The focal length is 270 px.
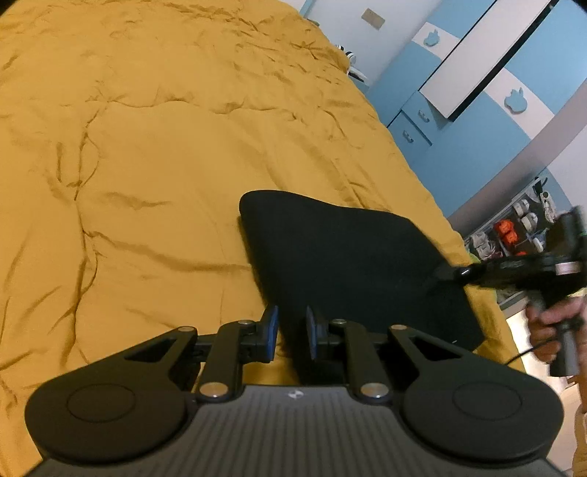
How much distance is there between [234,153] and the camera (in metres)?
0.298

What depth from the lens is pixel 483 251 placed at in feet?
4.253

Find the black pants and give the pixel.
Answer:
(352, 264)

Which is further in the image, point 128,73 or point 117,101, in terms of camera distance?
point 128,73

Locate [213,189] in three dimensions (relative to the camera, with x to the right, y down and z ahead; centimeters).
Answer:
(-7.8, -5.4, 25.2)

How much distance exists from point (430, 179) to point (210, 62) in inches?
51.65

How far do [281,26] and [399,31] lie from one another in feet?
3.820

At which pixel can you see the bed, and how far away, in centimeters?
(146, 147), 24.4 centimeters

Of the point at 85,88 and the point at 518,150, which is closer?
the point at 85,88

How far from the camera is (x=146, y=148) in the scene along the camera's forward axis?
0.242m

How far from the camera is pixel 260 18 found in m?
0.763

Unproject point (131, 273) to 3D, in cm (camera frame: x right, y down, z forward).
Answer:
(-11.7, 2.0, 17.0)

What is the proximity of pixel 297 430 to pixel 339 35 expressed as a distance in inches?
77.07

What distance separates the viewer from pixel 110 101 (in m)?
0.256

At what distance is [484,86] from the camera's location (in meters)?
0.979

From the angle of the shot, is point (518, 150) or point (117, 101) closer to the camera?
point (117, 101)

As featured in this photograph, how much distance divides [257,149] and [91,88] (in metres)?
0.265

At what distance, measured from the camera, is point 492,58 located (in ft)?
2.941

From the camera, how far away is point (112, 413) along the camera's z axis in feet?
0.145
